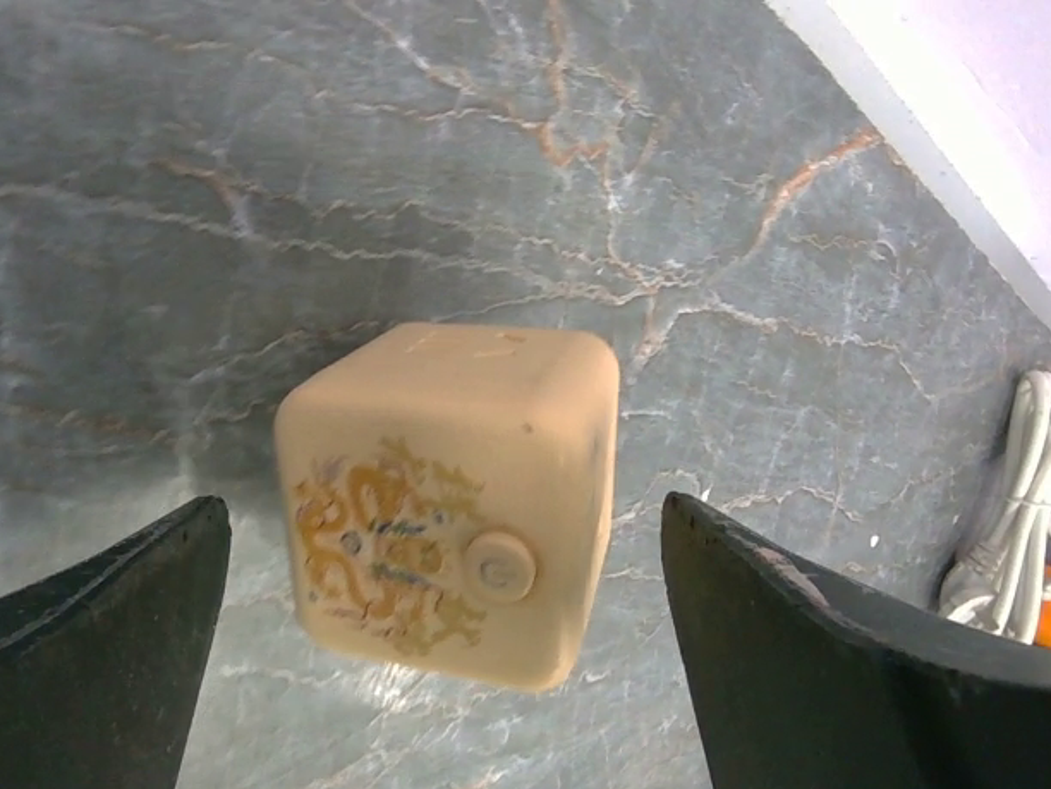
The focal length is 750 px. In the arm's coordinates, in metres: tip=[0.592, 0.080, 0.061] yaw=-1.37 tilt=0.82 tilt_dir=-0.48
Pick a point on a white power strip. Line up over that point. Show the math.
White power strip: pixel (993, 588)
Going straight down, the gripper lands at: (441, 507)
Gap right in the picture ≈ 0.393 m
Gap up in the picture ≈ -0.154 m
Picture right, in the arm's axes = (cos(yaw), sin(yaw)) = (cos(-1.37), sin(-1.37)) = (0.199, -0.980)
Picture up, in the arm's axes = (-sin(yaw), cos(yaw)) = (0.980, 0.199)
Move = gap right × picture right + gap up × picture up = 0.393 × (0.199, -0.980) + (-0.154) × (0.980, 0.199) = (-0.073, -0.416) m
Goal = tip + move = (0.592, 0.080) + (-0.073, -0.416) = (0.519, -0.336) m
Distance to move = √((-0.073)² + (-0.416)²) = 0.422 m
Lined up to begin with (within 0.02 m)? 0.422 ≥ 0.02, so no
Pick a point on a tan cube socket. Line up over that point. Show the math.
Tan cube socket: pixel (447, 437)
Going straight down, the gripper lands at: (441, 507)
Gap right in the picture ≈ -0.014 m
Gap up in the picture ≈ 0.023 m
Picture right, in the arm's axes = (cos(yaw), sin(yaw)) = (cos(-1.37), sin(-1.37)) = (0.199, -0.980)
Picture up, in the arm's axes = (-sin(yaw), cos(yaw)) = (0.980, 0.199)
Move = gap right × picture right + gap up × picture up = -0.014 × (0.199, -0.980) + 0.023 × (0.980, 0.199) = (0.020, 0.018) m
Goal = tip + move = (0.592, 0.080) + (0.020, 0.018) = (0.612, 0.098) m
Distance to move = √(0.020² + 0.018²) = 0.027 m
Lined up to begin with (within 0.02 m)? 0.027 ≥ 0.02, so no
